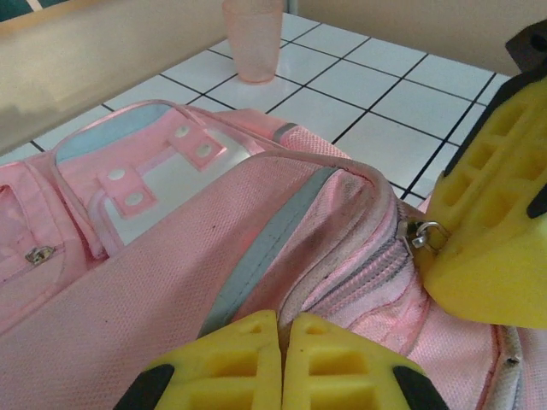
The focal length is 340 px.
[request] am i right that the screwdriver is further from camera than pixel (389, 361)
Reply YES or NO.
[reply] I can't spot any screwdriver.
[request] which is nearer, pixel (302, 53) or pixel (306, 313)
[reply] It looks like pixel (306, 313) is nearer.
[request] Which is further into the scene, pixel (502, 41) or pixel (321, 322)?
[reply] It's pixel (502, 41).
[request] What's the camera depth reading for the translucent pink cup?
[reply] That's 42.5 centimeters.
